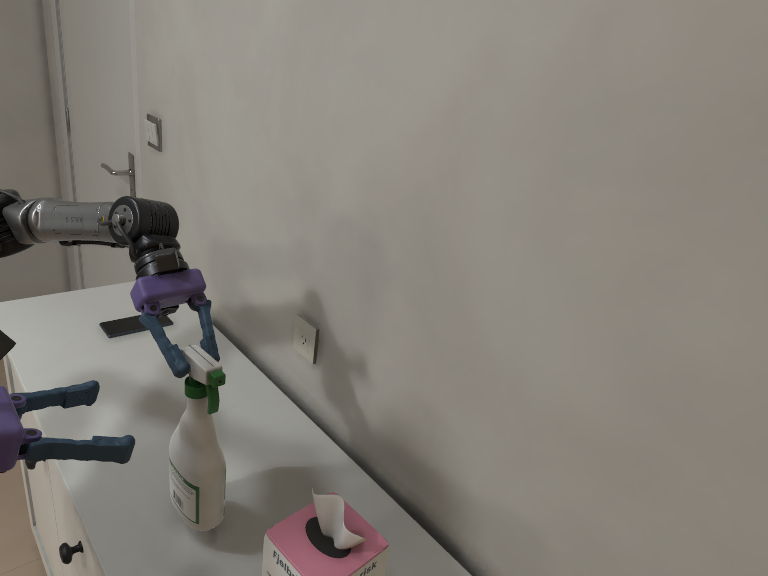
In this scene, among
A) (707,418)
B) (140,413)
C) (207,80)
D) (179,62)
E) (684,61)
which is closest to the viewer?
(684,61)

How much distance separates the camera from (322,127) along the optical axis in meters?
0.925

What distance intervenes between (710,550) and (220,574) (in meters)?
0.604

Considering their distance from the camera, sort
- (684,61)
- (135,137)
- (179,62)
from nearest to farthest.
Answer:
1. (684,61)
2. (179,62)
3. (135,137)

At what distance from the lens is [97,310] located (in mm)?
1358

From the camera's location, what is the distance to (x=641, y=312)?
0.570 m

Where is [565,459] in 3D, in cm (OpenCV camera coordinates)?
(22.2, 21.0, 67.2)

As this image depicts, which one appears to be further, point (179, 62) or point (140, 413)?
point (179, 62)

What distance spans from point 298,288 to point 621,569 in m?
0.699

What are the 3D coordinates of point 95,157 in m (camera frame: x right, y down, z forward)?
(-1.054, -0.477, 2.006)

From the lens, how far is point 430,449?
858 millimetres

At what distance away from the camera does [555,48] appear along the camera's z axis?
591mm

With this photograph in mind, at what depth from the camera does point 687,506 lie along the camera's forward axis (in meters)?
0.568

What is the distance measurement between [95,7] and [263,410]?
4.772ft

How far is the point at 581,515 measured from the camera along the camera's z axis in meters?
0.668

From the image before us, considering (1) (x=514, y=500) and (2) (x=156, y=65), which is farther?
(2) (x=156, y=65)

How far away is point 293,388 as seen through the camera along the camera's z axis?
1154 mm

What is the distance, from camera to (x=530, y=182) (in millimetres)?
643

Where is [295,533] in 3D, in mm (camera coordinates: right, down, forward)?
(-110, 306, 684)

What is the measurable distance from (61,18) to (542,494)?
7.544 feet

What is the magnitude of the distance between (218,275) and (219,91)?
426 millimetres

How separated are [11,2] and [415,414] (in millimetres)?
2287

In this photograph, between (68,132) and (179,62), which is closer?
(179,62)
